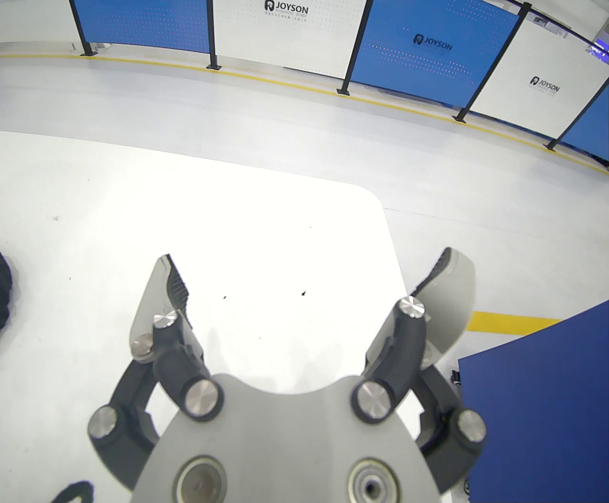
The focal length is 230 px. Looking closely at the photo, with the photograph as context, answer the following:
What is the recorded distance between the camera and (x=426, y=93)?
2356mm

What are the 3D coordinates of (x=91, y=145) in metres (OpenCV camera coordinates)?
(-0.347, -0.177, 0.381)

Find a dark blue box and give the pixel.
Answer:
(538, 396)

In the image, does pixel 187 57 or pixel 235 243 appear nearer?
pixel 235 243

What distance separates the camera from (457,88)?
2.280 meters

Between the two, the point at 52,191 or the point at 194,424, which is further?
the point at 52,191

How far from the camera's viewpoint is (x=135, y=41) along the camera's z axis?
2176 mm

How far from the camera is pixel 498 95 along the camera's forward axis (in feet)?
7.485

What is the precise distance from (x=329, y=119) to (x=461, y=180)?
1207 mm

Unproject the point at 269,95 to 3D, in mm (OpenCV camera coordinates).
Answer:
(-209, -1418, 2072)

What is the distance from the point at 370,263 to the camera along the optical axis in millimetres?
318

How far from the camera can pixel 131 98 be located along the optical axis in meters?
1.733

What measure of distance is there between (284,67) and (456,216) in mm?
2231

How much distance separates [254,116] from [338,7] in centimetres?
132.8

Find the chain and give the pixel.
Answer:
(4, 290)

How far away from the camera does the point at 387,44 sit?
2.049m

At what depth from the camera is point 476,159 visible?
1979 millimetres

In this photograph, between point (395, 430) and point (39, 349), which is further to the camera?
point (39, 349)

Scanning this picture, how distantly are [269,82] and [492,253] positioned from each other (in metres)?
2.464
